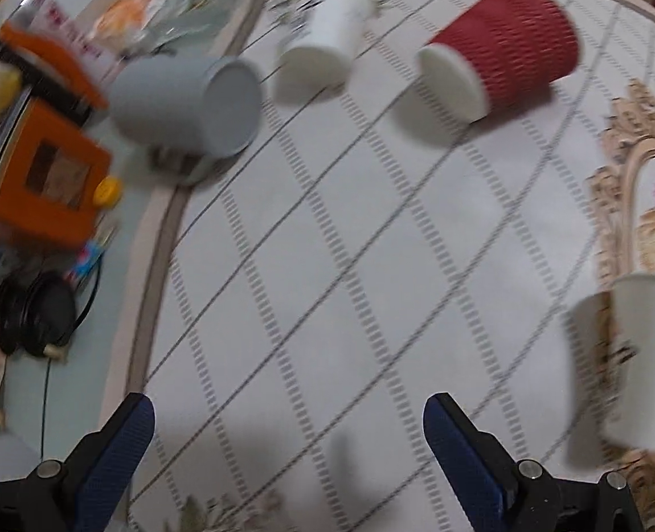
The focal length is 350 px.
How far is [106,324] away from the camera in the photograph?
0.252 metres

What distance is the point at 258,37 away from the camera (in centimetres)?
30.1

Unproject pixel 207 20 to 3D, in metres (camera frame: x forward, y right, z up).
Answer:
(0.335, -0.135, 0.309)

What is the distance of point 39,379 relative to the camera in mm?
257

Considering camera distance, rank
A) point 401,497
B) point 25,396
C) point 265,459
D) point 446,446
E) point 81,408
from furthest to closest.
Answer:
point 25,396
point 81,408
point 265,459
point 401,497
point 446,446

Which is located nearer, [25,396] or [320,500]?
[320,500]

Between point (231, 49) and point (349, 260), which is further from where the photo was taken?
point (231, 49)

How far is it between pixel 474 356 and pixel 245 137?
21.8cm

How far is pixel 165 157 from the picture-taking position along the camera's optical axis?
0.267 meters

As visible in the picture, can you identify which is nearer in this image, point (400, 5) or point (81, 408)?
point (81, 408)

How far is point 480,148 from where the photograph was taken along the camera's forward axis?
0.216m

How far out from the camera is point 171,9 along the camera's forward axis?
0.349 metres

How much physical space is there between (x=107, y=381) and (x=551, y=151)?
384 mm

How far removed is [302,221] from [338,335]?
78 mm

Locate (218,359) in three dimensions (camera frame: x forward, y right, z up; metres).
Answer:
(0.215, -0.071, -0.061)

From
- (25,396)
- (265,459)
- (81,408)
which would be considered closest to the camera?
(265,459)

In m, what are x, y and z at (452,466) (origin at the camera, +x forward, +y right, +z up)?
(0.084, 0.038, -0.056)

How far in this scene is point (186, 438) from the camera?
0.204 m

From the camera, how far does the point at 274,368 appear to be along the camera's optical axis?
8.10 inches

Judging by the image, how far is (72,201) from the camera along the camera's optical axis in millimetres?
258

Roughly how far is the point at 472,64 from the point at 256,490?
11.54 inches

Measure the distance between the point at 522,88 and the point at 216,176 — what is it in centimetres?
23.3

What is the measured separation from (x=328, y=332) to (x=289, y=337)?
2.5cm
